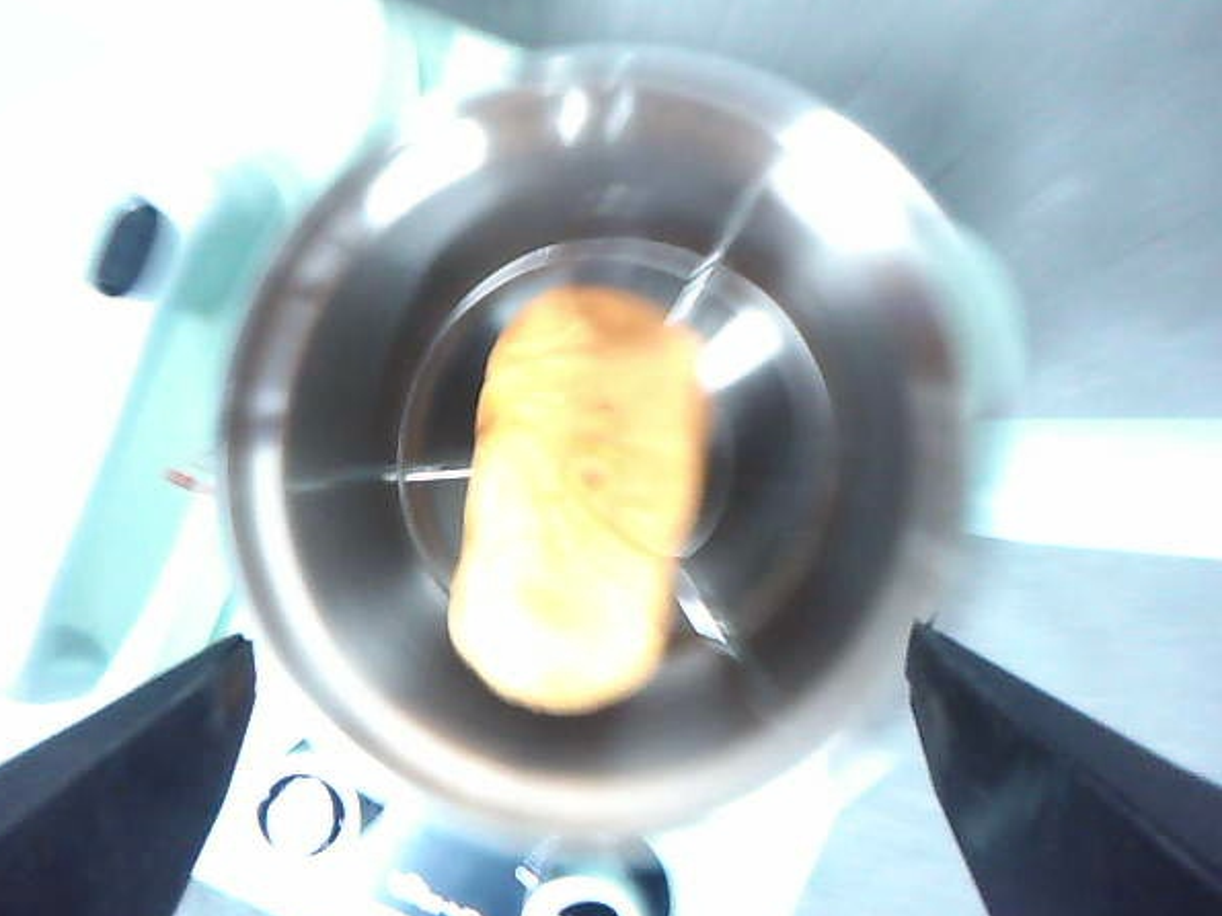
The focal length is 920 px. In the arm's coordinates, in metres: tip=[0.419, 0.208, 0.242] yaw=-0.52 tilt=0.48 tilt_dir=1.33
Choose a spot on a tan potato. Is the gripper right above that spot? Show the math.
Tan potato: pixel (578, 493)
Spot straight below the gripper: (632, 612)
Gap right in the picture ≈ -0.010 m
Gap up in the picture ≈ 0.024 m
Picture right, in the arm's axes = (cos(yaw), sin(yaw)) = (cos(-0.52), sin(-0.52)) = (0.868, -0.497)
Picture up, in the arm's axes = (-sin(yaw), cos(yaw)) = (0.497, 0.868)
Move = gap right × picture right + gap up × picture up = -0.010 × (0.868, -0.497) + 0.024 × (0.497, 0.868) = (0.003, 0.026) m
Target = tip + move = (0.419, 0.208) + (0.003, 0.026) = (0.422, 0.234) m
Length of the move = √(0.003² + 0.026²) = 0.026 m
Lined up (within 0.02 m)? 0.026 ≥ 0.02, so no
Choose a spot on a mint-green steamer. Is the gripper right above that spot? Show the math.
Mint-green steamer: pixel (317, 463)
Spot straight below the gripper: (632, 612)
Gap right in the picture ≈ -0.069 m
Gap up in the picture ≈ 0.031 m
Picture right, in the arm's axes = (cos(yaw), sin(yaw)) = (cos(-0.52), sin(-0.52)) = (0.868, -0.497)
Picture up, in the arm's axes = (-sin(yaw), cos(yaw)) = (0.497, 0.868)
Move = gap right × picture right + gap up × picture up = -0.069 × (0.868, -0.497) + 0.031 × (0.497, 0.868) = (-0.044, 0.061) m
Target = tip + move = (0.419, 0.208) + (-0.044, 0.061) = (0.375, 0.269) m
Length of the move = √((-0.044)² + 0.061²) = 0.075 m
Lined up (within 0.02 m)? 0.075 ≥ 0.02, so no
